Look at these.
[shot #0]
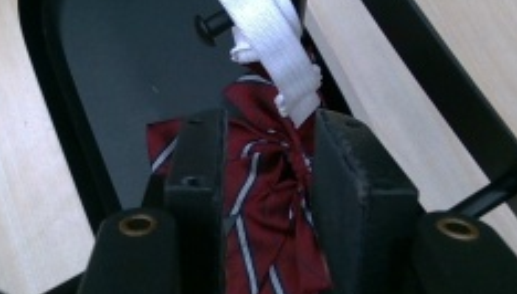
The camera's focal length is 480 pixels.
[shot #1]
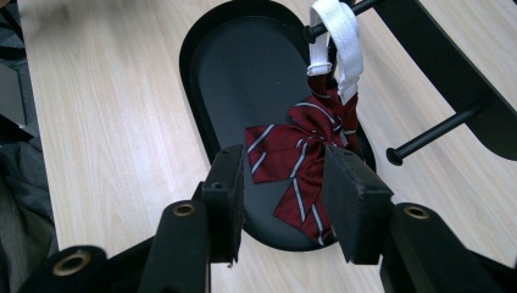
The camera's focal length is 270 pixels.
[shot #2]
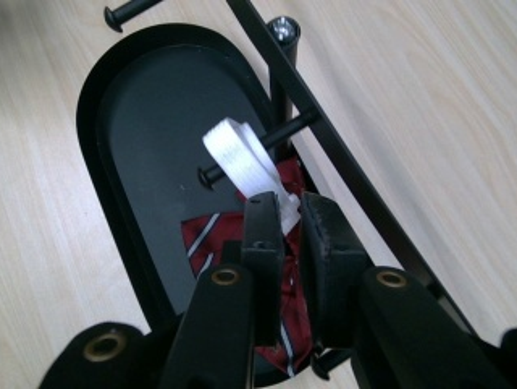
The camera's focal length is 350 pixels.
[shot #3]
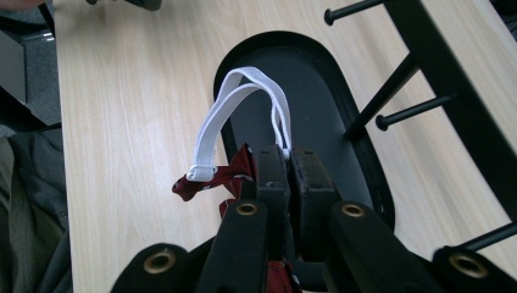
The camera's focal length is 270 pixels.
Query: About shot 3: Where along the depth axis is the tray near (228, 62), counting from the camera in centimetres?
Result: 34.1 centimeters
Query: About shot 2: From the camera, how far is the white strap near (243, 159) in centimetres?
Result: 10.6 centimeters
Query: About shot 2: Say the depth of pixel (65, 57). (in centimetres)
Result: 33.0 centimeters
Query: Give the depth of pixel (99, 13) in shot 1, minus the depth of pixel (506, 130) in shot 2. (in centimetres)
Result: 8.0 centimeters
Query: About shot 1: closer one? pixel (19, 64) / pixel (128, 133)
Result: pixel (128, 133)
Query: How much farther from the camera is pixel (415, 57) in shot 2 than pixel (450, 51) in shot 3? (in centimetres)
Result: 18.8 centimeters
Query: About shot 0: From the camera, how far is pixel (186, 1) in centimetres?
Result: 30.7 centimeters
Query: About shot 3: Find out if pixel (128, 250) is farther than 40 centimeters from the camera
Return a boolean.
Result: false
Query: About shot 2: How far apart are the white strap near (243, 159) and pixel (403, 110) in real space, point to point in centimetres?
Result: 24.6 centimeters
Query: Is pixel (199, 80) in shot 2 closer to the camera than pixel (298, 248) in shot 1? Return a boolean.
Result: false
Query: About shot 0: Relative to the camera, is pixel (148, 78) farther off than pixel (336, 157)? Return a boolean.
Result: true
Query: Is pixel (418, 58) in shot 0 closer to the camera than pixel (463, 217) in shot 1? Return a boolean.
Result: true
